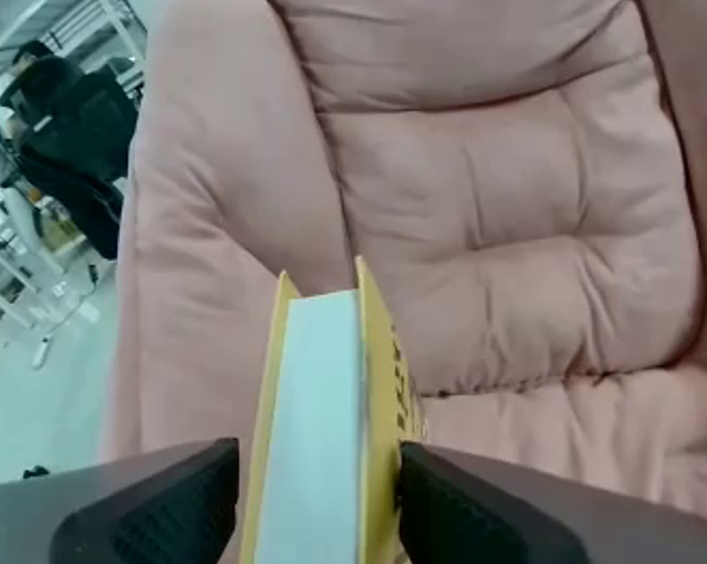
Point (229, 127) sits 24 centimeters from the camera.
Comparing how far point (77, 41) and point (73, 453) are from the camera, the nearer is point (73, 453).
Measured point to point, point (520, 336) and point (229, 127) are 32 centimeters apart.
